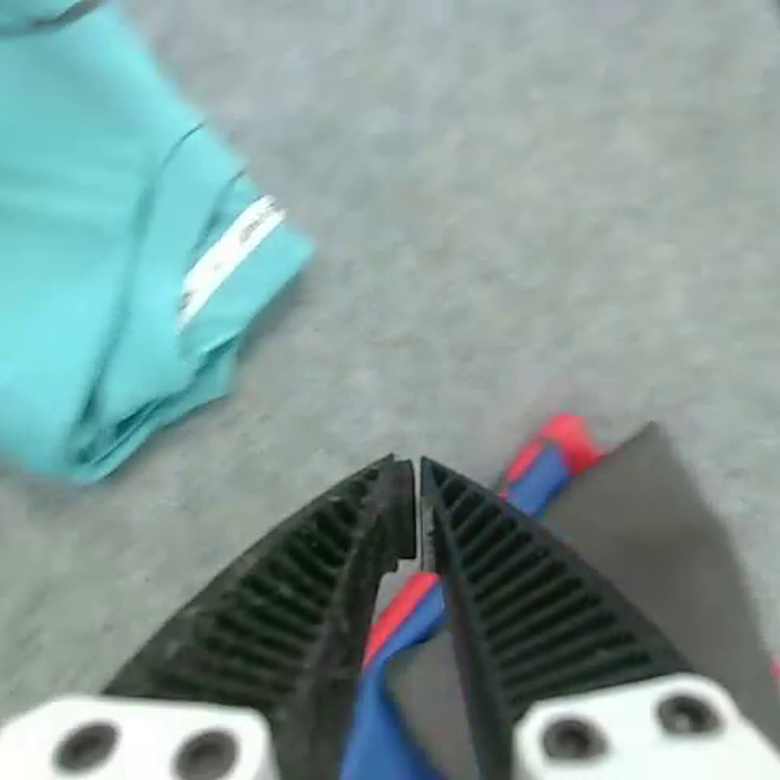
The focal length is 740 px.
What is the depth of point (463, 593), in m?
0.100
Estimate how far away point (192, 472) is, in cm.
26.2
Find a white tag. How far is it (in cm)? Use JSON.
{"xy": [264, 215], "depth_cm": 25.8}
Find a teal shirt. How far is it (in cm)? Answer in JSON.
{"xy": [95, 187], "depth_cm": 24.2}
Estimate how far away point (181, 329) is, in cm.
24.7
